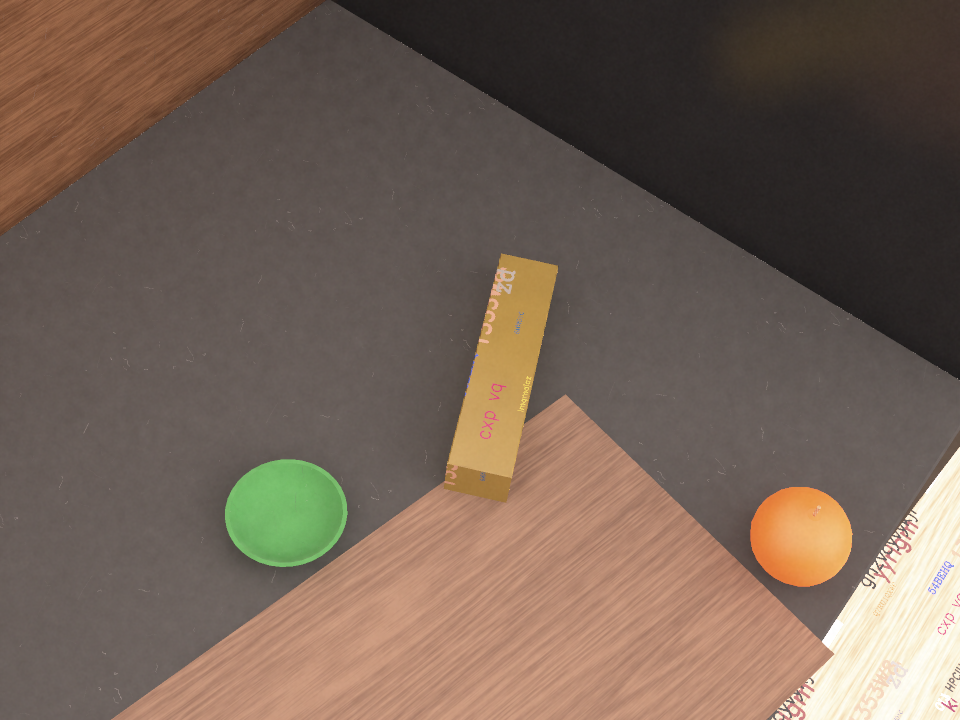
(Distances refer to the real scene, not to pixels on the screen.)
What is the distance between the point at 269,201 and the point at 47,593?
36.4 centimetres

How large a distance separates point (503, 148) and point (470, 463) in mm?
336

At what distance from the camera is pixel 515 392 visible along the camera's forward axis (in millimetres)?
915

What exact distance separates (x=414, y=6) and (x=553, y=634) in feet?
1.889

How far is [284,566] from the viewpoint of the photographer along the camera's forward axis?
33.20 inches

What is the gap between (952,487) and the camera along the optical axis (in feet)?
6.626

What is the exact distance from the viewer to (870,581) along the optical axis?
191.3 centimetres

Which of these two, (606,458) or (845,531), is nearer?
(845,531)

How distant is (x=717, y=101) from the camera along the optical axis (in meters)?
0.986

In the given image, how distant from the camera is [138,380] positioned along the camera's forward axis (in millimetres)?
937

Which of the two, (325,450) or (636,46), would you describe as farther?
(636,46)

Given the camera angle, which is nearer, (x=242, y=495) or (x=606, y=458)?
(x=242, y=495)

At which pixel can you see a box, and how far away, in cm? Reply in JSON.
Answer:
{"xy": [501, 379], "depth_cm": 92.1}

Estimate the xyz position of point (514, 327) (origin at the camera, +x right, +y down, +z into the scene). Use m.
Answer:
(0.025, -0.024, 0.948)

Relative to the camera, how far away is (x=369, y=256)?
1.022 meters

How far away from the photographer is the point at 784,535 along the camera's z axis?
84.8 cm

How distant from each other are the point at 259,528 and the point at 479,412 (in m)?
0.170

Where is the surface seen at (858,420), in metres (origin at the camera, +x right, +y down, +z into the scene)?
(0.284, 0.045, 0.973)
